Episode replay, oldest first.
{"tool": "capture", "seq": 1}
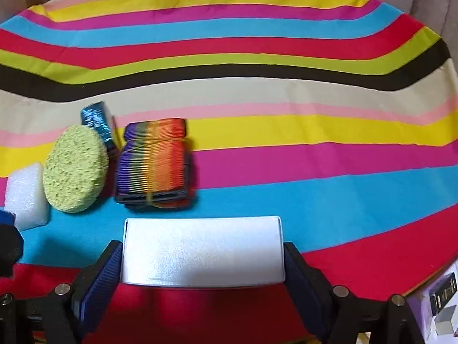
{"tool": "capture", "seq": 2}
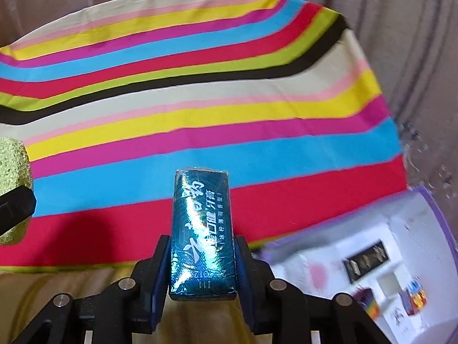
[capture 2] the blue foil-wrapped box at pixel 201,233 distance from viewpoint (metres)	0.109
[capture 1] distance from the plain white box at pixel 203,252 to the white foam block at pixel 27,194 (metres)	0.175
